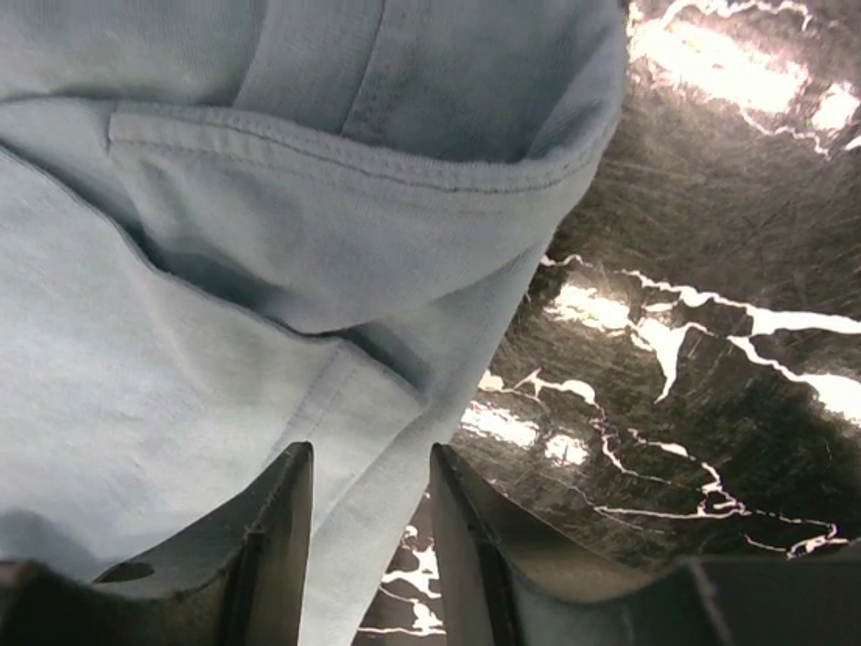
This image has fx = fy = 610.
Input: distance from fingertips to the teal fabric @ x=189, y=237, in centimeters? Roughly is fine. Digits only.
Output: 7
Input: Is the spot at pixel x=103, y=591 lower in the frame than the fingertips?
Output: yes
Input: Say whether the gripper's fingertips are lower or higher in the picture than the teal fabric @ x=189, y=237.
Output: lower
